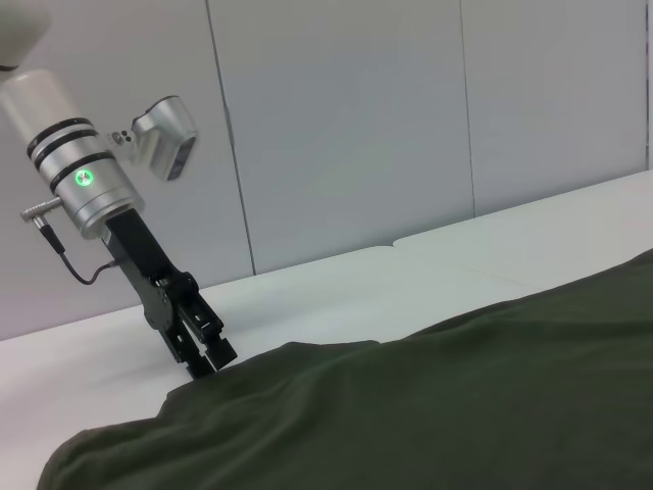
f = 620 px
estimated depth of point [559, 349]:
20.6 inches.
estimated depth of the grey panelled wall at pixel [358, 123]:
37.0 inches.
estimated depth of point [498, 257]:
32.2 inches.
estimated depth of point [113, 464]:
16.6 inches.
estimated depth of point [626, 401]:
16.9 inches.
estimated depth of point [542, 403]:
17.4 inches.
